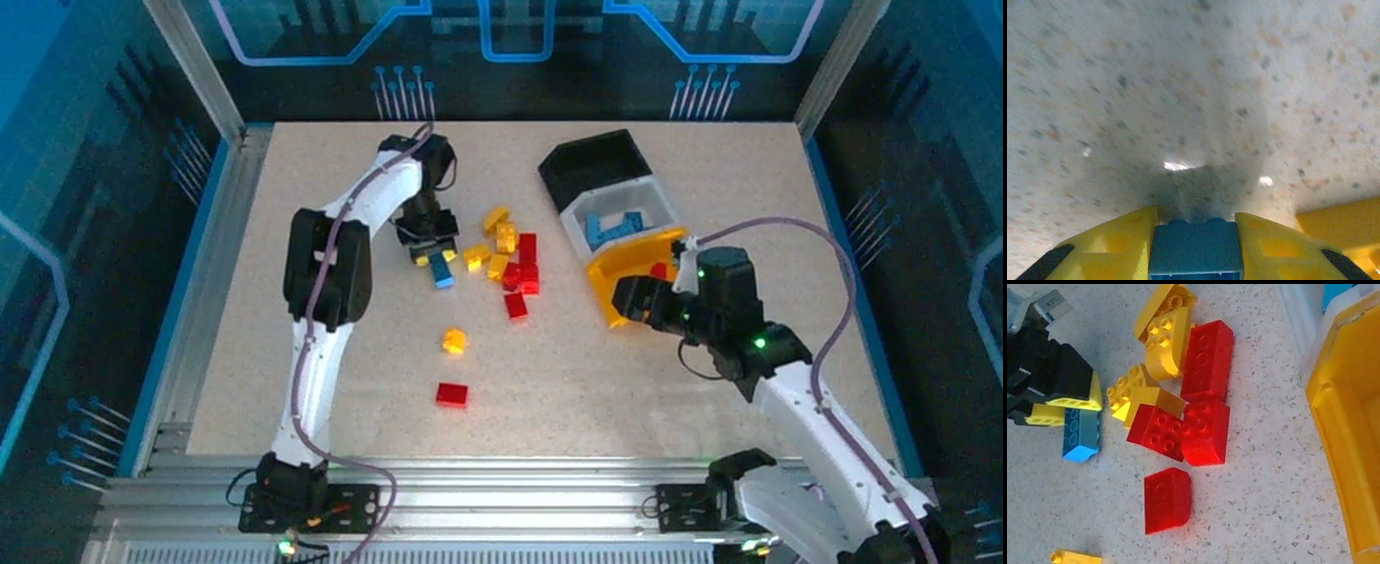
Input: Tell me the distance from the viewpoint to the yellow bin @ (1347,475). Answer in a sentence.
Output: It's 20.7 cm away.
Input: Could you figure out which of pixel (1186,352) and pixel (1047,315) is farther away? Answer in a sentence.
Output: I think pixel (1047,315).
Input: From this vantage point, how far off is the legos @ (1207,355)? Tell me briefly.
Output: Estimated at 33.1 cm.
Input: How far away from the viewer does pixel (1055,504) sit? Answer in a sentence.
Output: Pixel (1055,504) sits about 43.9 cm away.
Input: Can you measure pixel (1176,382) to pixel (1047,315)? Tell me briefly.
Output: Roughly 15.2 cm in a straight line.
